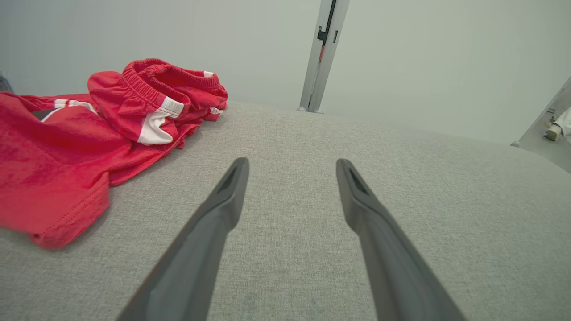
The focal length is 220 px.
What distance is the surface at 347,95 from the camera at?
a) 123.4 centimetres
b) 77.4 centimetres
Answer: b
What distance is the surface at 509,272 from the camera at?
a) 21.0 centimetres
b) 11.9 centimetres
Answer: a
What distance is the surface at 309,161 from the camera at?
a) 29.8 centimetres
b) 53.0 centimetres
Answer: a
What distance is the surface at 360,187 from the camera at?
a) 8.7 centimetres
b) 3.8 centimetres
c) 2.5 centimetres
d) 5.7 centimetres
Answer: a
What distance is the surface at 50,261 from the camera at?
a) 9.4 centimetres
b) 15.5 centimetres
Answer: b
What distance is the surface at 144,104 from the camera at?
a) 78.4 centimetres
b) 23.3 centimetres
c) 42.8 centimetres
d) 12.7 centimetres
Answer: b
